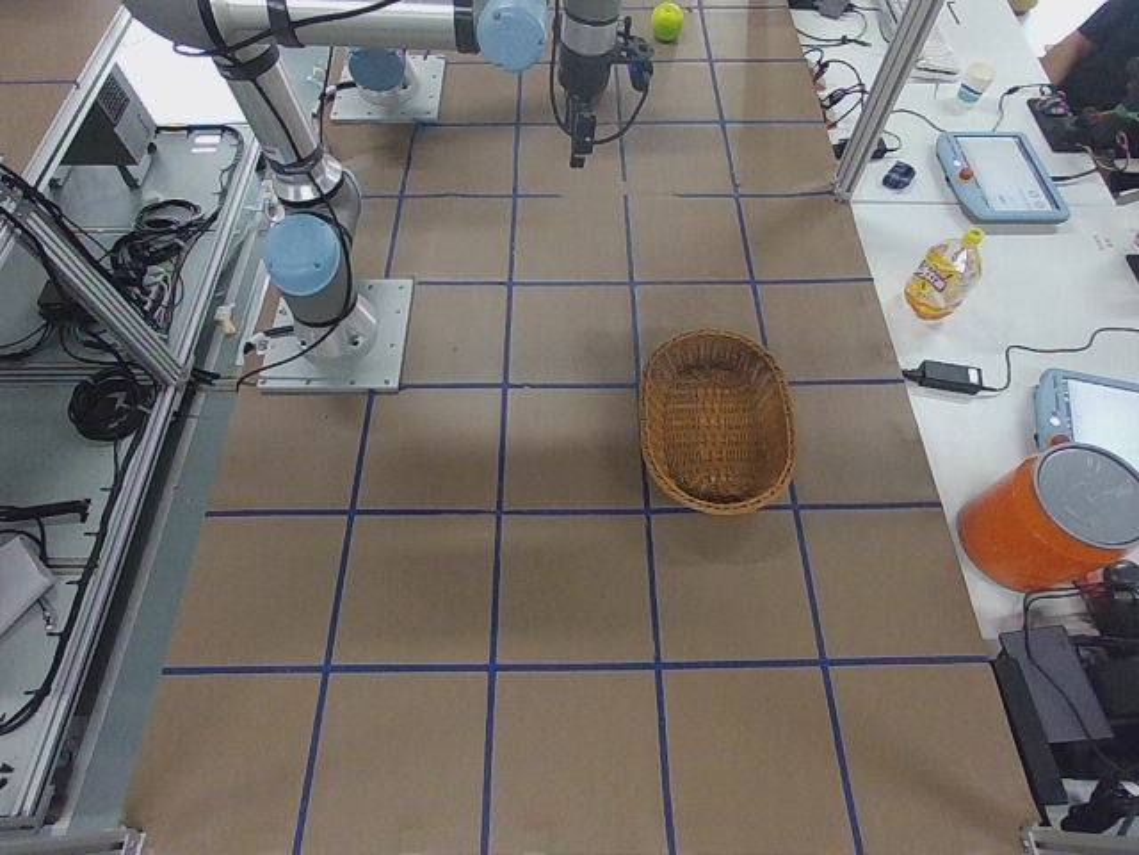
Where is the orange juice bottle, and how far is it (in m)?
(947, 275), 1.261 m
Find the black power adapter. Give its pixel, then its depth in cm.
(949, 376), 125.3 cm
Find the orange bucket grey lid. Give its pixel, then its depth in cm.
(1059, 515), 91.7 cm
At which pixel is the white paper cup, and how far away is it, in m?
(981, 77), 1.641 m
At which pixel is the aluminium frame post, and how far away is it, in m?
(912, 41), 1.106 m
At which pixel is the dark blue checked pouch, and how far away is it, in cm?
(901, 173), 152.3 cm
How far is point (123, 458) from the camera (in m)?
1.848
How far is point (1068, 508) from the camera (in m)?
0.922
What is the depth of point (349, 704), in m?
0.925
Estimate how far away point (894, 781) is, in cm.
87.0
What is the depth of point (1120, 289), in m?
1.388
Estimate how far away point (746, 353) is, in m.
1.147
